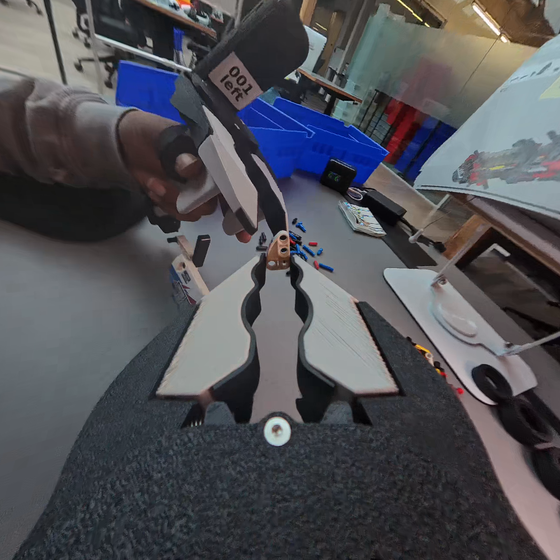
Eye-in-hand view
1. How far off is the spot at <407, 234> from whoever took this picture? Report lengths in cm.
56.7 cm
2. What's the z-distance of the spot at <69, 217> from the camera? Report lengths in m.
0.235 m
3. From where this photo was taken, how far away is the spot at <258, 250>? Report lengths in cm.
32.9 cm
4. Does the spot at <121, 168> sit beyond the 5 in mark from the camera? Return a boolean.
true
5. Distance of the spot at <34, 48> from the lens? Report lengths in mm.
2414 mm
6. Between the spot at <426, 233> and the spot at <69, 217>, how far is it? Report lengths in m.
3.138 m
